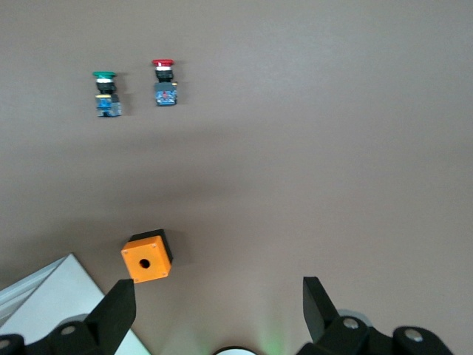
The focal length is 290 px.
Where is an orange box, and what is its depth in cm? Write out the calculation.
Location: (146, 254)
Edge pixels: (139, 234), (154, 279)
Size in the image = √((154 − 139)² + (279 − 234)²) = 47 px
Actual size ≈ 9.9 cm
Distance = focal length × actual size ÷ size in the image = 290 × 9.9 ÷ 47 = 61.1 cm
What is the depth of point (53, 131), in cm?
54.9
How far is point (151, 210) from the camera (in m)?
0.599
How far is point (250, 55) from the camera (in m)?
0.518
